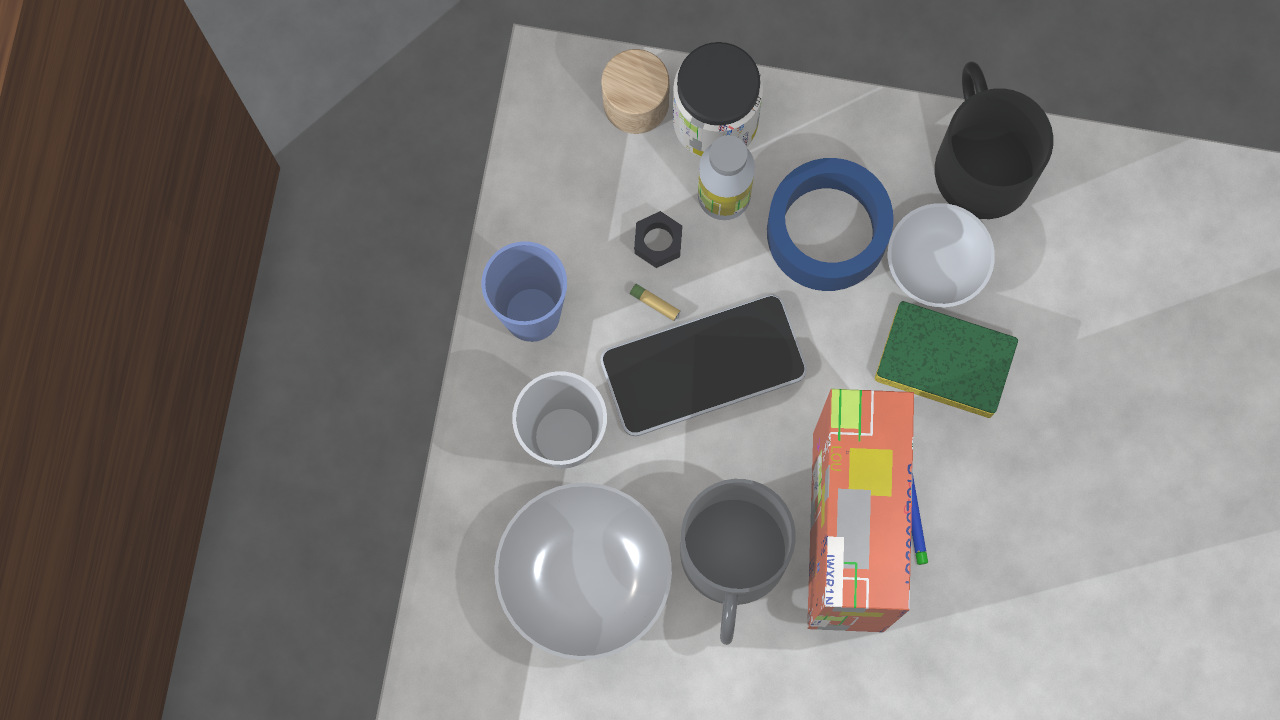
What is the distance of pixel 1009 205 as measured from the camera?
192.4cm

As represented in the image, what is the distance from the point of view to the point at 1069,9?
2703 mm

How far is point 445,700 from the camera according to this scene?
6.180ft

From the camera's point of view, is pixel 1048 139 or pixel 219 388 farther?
pixel 219 388

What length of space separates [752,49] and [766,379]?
859 mm

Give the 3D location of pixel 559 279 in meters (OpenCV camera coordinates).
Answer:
(-0.064, -0.064, 1.863)

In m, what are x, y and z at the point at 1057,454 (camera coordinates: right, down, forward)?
(0.344, 0.078, 1.919)

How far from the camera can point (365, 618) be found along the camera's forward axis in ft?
8.439

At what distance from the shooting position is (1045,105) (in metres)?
2.681

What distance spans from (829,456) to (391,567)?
97.5 cm

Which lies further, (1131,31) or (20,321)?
(1131,31)

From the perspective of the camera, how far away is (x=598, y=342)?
1.940 m

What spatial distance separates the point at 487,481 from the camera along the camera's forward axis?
1.918 m

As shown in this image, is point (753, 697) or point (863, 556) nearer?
point (863, 556)

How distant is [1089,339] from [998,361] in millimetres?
89

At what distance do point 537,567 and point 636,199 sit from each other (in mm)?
321

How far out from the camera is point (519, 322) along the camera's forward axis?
182.8cm

